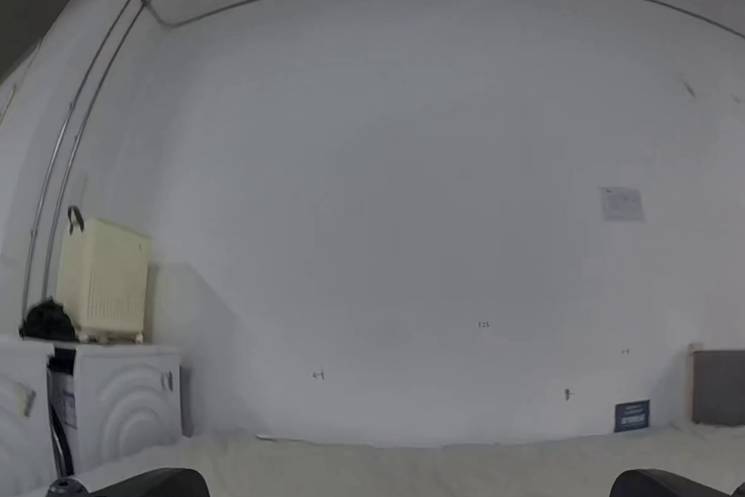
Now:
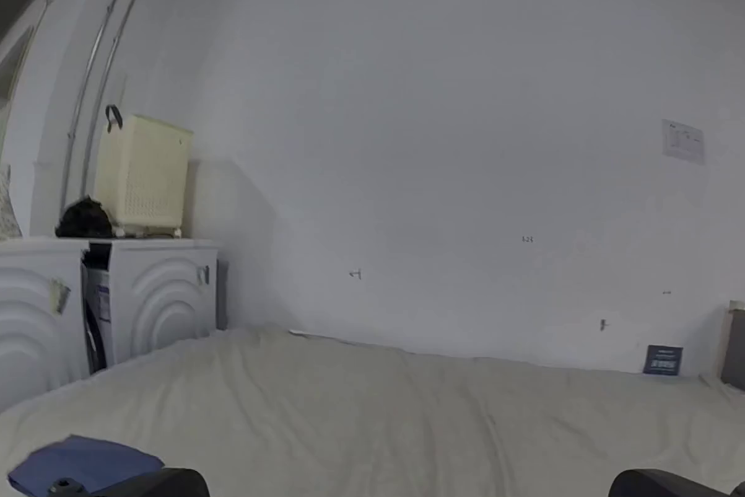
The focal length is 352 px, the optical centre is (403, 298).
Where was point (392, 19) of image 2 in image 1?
[337, 121]
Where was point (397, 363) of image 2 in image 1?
[368, 460]
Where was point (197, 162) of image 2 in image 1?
[157, 266]
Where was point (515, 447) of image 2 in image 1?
out of view
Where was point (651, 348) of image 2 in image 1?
[618, 407]
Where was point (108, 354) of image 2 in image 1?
[75, 461]
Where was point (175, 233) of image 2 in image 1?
[137, 338]
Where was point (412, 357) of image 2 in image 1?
[382, 453]
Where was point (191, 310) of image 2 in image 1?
[156, 417]
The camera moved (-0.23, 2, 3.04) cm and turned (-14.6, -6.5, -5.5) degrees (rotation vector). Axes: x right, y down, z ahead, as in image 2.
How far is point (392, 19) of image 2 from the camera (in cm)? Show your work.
In image 1: (337, 121)
Lens distortion: too large to triangulate
Depth ≈ 122.9 cm
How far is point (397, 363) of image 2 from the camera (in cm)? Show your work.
In image 1: (368, 460)
Lens distortion: too large to triangulate
Depth ≈ 109.6 cm
